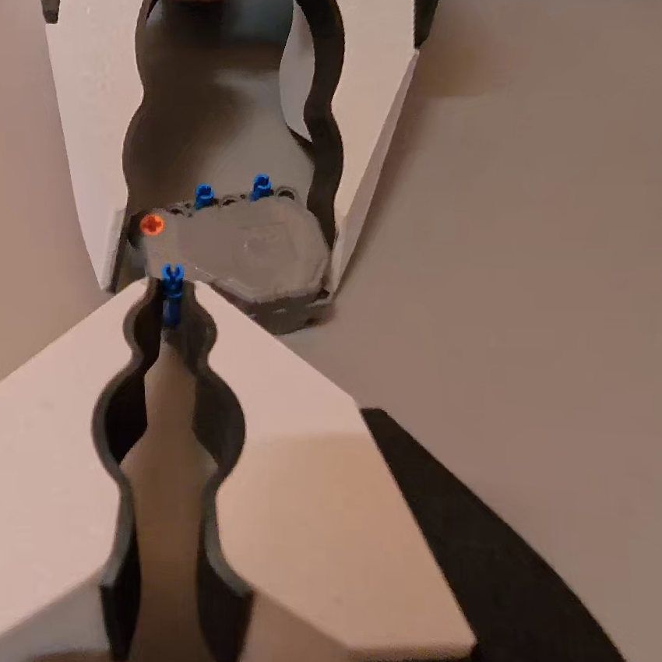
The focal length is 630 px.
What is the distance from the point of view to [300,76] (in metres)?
0.20

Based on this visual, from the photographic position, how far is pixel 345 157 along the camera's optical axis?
167 millimetres

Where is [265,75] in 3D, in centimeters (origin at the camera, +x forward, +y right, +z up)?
(22.3, -2.6, 8.9)

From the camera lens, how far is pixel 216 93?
0.21 m

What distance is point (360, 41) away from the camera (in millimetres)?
162

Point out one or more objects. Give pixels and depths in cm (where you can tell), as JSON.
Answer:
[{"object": "block", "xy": [254, 256], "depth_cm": 16.2}, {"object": "blue pin", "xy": [173, 293]}]

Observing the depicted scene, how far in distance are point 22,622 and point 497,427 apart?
14.4cm

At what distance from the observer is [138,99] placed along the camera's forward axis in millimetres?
142

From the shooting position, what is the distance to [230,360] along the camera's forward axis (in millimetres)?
106

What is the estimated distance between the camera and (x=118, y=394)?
0.10 m

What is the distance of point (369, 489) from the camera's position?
8.6 cm

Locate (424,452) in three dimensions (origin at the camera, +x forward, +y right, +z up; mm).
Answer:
(94, 12, -17)
